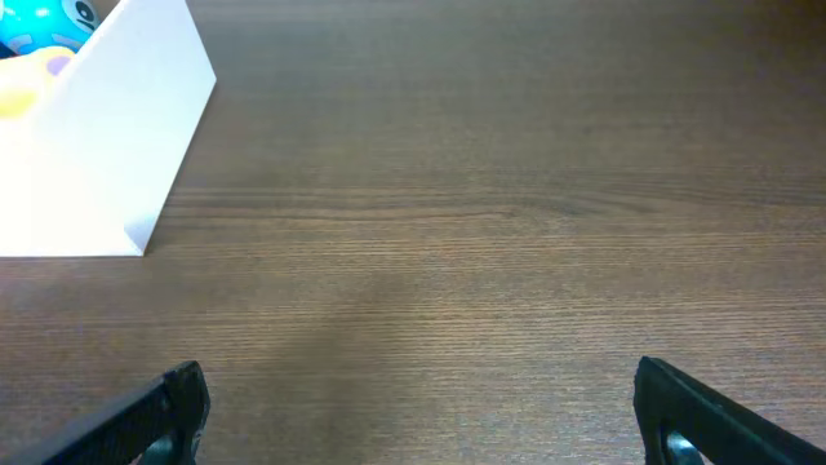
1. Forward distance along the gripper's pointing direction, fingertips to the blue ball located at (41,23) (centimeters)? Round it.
Approximately 23 cm
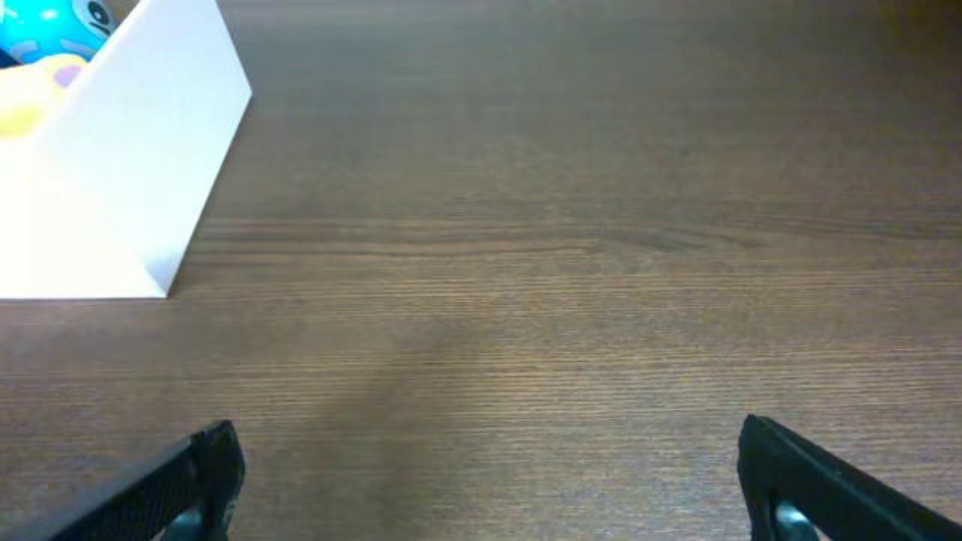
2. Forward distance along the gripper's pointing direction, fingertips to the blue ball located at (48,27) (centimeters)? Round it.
Approximately 23 cm
